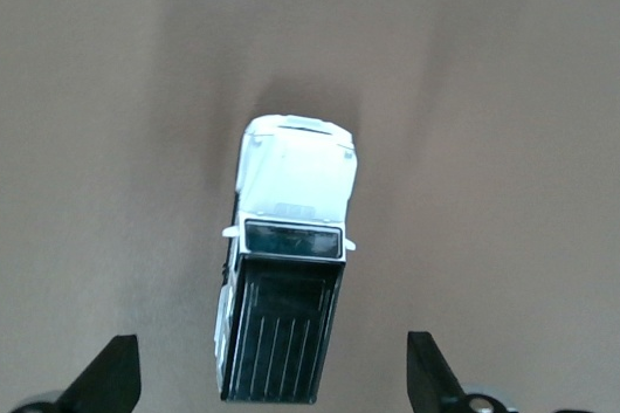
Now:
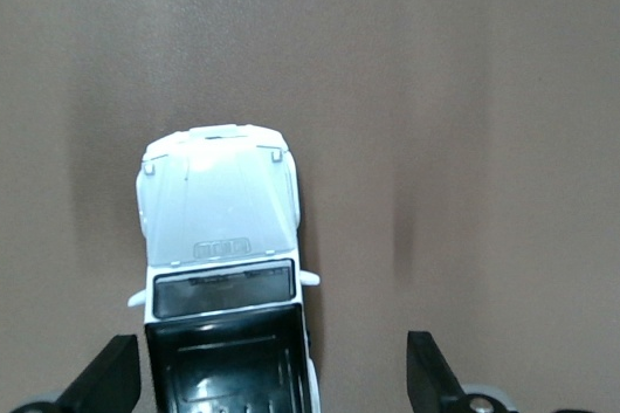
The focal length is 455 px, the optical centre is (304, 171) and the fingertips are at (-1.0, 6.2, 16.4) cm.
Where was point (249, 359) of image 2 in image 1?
[302, 290]
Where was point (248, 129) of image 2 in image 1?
[330, 126]
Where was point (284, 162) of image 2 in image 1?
[352, 159]
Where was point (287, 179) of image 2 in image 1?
[350, 172]
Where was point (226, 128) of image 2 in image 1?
[314, 121]
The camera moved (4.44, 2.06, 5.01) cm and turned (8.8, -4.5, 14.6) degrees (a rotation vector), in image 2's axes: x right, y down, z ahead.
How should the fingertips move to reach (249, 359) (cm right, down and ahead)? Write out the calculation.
In image 1: (302, 290)
Lens distortion: small
Corrected for the turn = (302, 290) rotated by (-8.8, 4.5, -14.6) degrees = (379, 360)
Disparity in x = 379 - 249 = 130 px
Pixels from centre = 379 - 304 = 75 px
Depth = (focal length × move right - pixels from centre × move ahead) / disparity = (455 × 4.44 - 75 × 5.01) / 130 = (2020.2 - 375.75) / 130 = 1644.45 / 130 = 12.6 cm
Right of the camera = (x - centre x) × depth / focal length = (249 - 304) × 12.6 / 455 = -1.5 cm
Down from the camera = (y - centre y) × depth / focal length = (359 - 171) × 12.6 / 455 = 5.2 cm
Offset = (right, down, depth) - fingertips = (-1.5, 5.2, 12.6) - (-1.0, 6.2, 16.4) = (-0.5, -1.0, -3.8) cm
Between the fingers? maybe
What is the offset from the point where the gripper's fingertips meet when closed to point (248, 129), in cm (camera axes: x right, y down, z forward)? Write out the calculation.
In image 1: (330, 126)
Lens distortion: small
Corrected for the turn = (330, 126) rotated by (-8.8, 4.5, -14.6) degrees = (362, 186)
Disparity in x = 362 - 248 = 114 px
Pixels from centre = 362 - 304 = 58 px
Depth = (focal length × move right - pixels from centre × move ahead) / disparity = (455 × 4.44 - 58 × 5.01) / 114 = (2020.2 - 290.58) / 114 = 1729.62 / 114 = 15.2 cm
Right of the camera = (x - centre x) × depth / focal length = (248 - 304) × 15.2 / 455 = -1.9 cm
Down from the camera = (y - centre y) × depth / focal length = (129 - 171) × 15.2 / 455 = -1.4 cm
Offset = (right, down, depth) - fingertips = (-1.9, -1.4, 15.2) - (-1.0, 6.2, 16.4) = (-0.9, -7.6, -1.2) cm
Between the fingers? no
